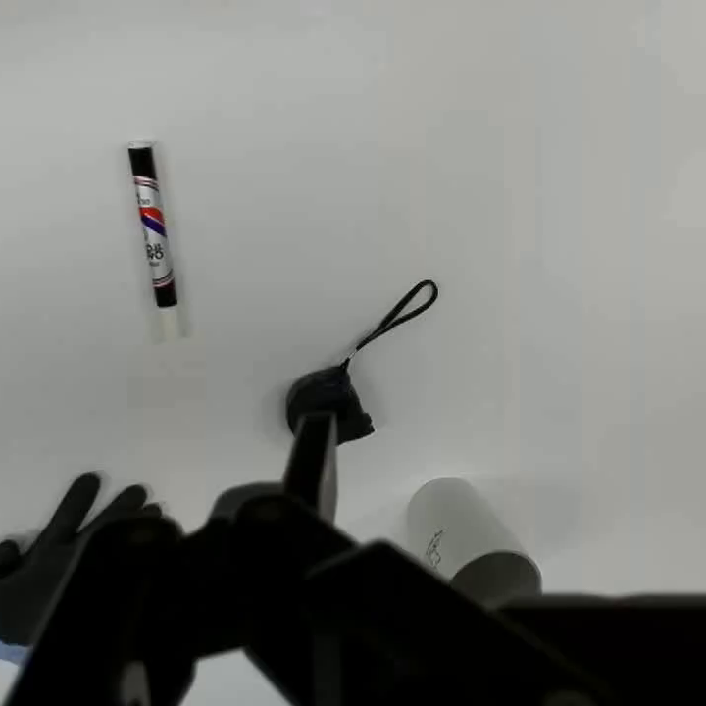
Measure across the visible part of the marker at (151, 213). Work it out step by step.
Actual size ~ 14.5 cm
Opposite edges: (139, 142), (172, 337)
Size in the image = sqrt((172 - 139)**2 + (337 - 142)**2) = 198 px
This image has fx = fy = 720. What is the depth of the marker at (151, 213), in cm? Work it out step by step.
Depth = focal length * actual size / size in the image = 720 * 14.5 / 198 = 52.7 cm
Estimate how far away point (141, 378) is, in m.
0.561
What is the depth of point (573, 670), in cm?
7.4
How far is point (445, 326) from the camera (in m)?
0.611
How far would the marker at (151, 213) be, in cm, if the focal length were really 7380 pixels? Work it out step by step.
Depth = focal length * actual size / size in the image = 7380 * 14.5 / 198 = 540.5 cm
